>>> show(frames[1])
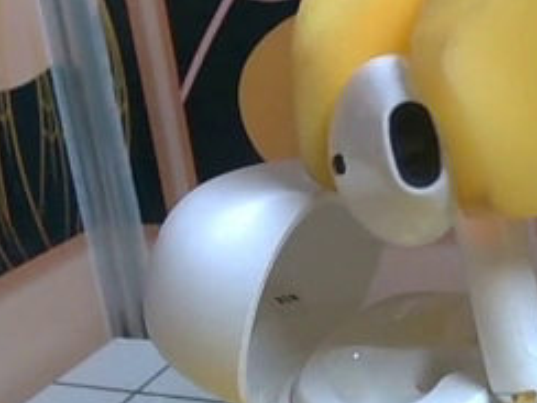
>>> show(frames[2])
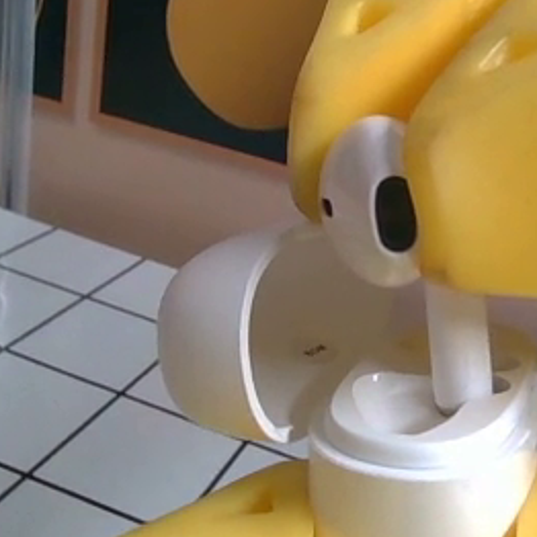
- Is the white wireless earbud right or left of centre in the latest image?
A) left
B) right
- B)
